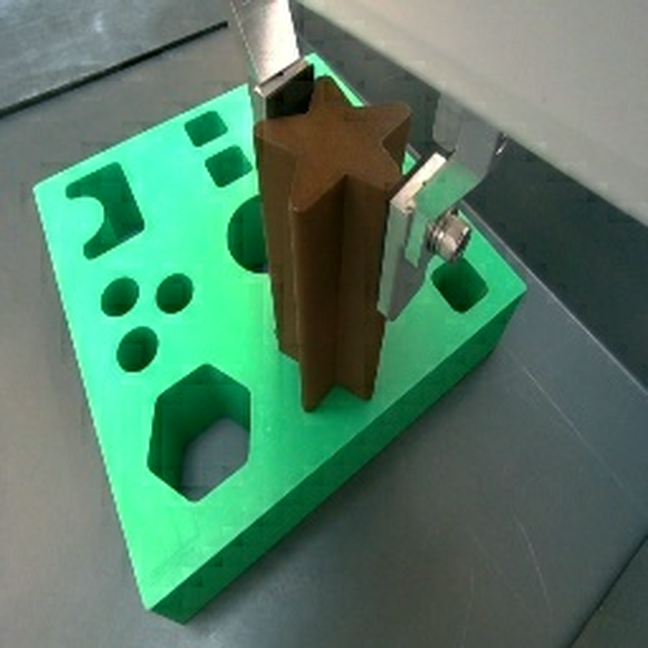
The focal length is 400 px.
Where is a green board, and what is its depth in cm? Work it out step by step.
Pixel: (155, 239)
Edges: (86, 160), (357, 469)
Span in pixels = sqrt((357 - 86)^2 + (469 - 160)^2) = 411 px
True span ≈ 23.7 cm
Depth = focal length * true span / span in pixels = 400 * 23.7 / 411 = 23.1 cm
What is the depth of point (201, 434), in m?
0.23
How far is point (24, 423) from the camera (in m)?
0.24
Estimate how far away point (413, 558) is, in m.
0.21
